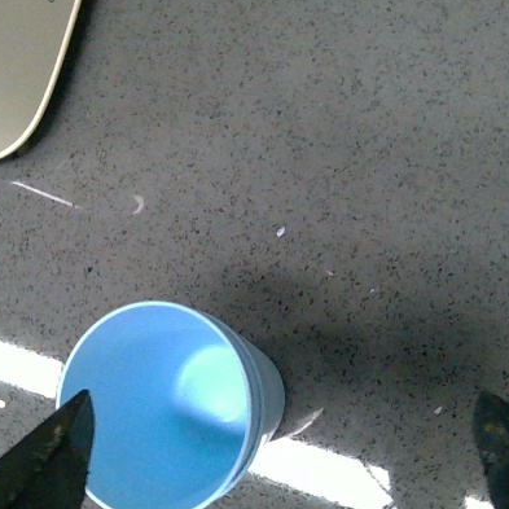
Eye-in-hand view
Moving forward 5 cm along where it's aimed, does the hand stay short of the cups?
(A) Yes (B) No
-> (A) Yes
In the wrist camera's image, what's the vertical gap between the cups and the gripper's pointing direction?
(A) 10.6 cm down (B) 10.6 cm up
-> (A) 10.6 cm down
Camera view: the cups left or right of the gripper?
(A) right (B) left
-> (B) left
